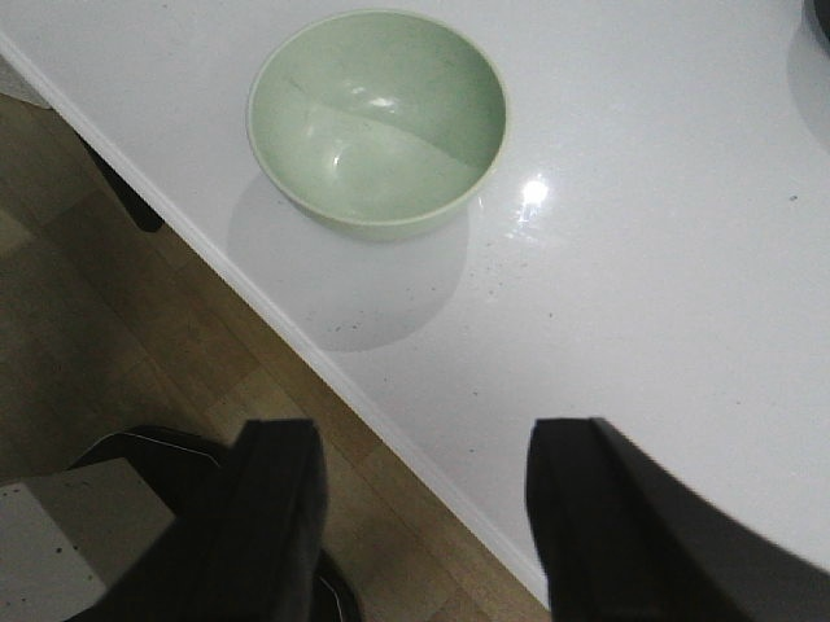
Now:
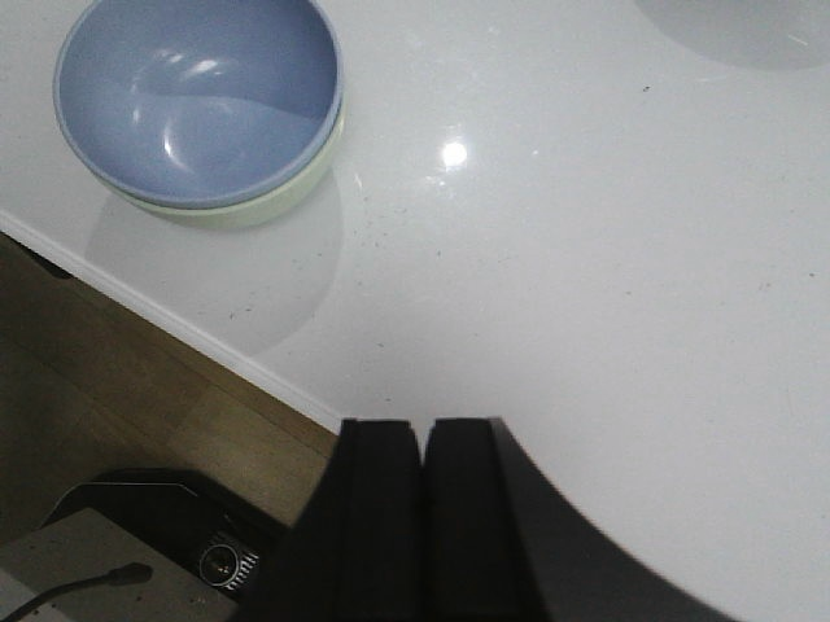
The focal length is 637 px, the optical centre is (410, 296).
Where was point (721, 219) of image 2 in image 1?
out of view
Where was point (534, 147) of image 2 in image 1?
[666, 231]
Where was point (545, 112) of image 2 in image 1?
[683, 198]
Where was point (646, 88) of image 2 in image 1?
[791, 198]
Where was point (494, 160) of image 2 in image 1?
[623, 235]
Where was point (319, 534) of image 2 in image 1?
on the gripper
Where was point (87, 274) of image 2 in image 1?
[213, 257]
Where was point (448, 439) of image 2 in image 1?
on the gripper
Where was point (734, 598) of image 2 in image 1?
out of view
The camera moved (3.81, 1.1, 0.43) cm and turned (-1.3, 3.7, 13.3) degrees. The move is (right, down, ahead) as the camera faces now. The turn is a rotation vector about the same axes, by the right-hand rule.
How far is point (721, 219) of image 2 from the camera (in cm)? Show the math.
In image 1: out of view, so can't triangulate
Depth ≈ 36.2 cm
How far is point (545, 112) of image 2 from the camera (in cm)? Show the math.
In image 1: (683, 198)
Lens distortion: small
Corrected for the turn = (683, 198) rotated by (1.3, -3.7, -13.3) degrees = (606, 131)
Parallax in x = 606 - 545 = 61 px
Pixels from centre = 606 - 410 = 196 px
Depth = (focal length × move right - pixels from centre × move ahead) / parallax = (637 × 3.81 - 196 × 0.43) / 61 = (2426.97 - 84.28) / 61 = 2342.69 / 61 = 38.4 cm
